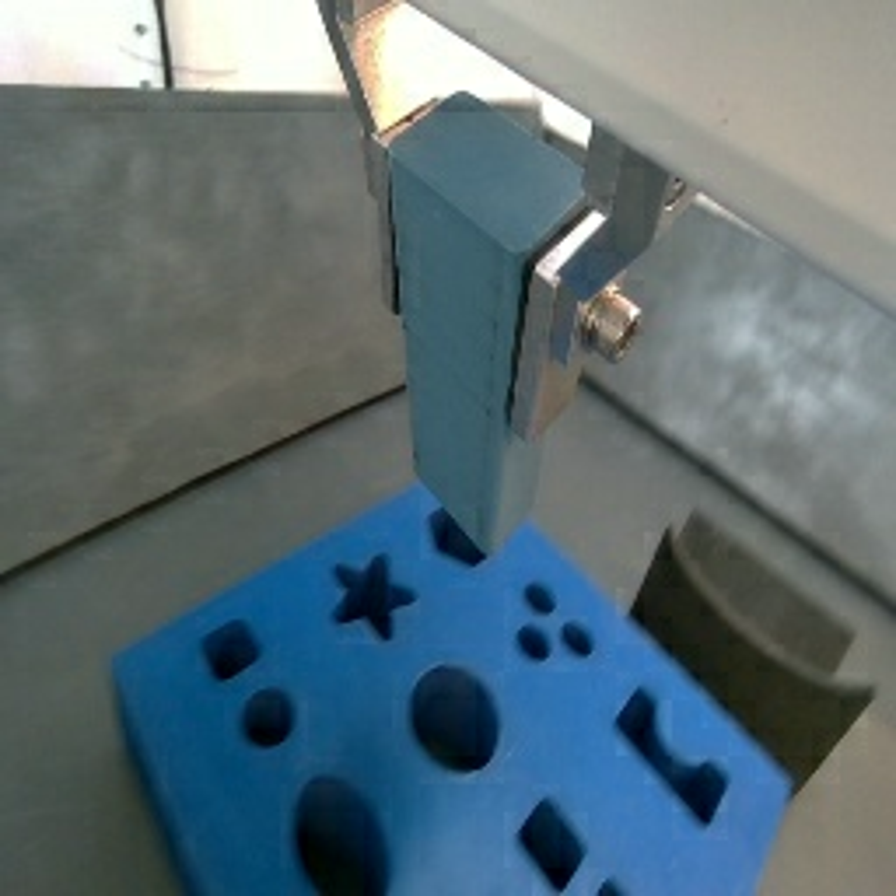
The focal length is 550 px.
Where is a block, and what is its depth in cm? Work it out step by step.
Pixel: (390, 705)
Edges: (117, 691), (701, 691)
Span in pixels = 701 - 117 = 584 px
Real span ≈ 28.4 cm
Depth = focal length * real span / span in pixels = 550 * 28.4 / 584 = 26.7 cm
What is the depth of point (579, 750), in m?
0.255
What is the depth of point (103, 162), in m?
0.355
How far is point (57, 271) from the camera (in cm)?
33.2
